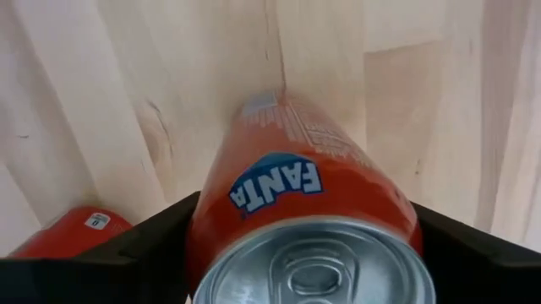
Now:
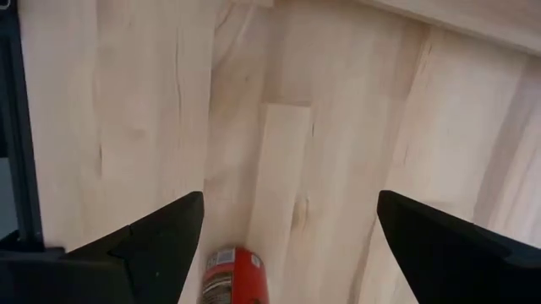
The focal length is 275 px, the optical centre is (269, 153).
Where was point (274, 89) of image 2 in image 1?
out of view
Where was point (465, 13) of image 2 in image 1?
out of view
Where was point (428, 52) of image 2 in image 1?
out of view
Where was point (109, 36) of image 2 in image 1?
out of view
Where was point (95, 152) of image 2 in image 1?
out of view
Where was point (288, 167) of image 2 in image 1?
[95, 60]
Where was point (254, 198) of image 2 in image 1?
[72, 128]
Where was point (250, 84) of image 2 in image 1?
out of view
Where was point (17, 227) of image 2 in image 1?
out of view
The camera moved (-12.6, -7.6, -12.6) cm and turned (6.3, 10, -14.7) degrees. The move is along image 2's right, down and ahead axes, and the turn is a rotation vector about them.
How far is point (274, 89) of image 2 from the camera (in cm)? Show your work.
In image 1: out of view, so can't triangulate
Depth by eye ~ 24.3 cm
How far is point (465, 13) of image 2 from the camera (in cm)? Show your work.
In image 1: out of view, so can't triangulate
Depth by eye ~ 21.6 cm
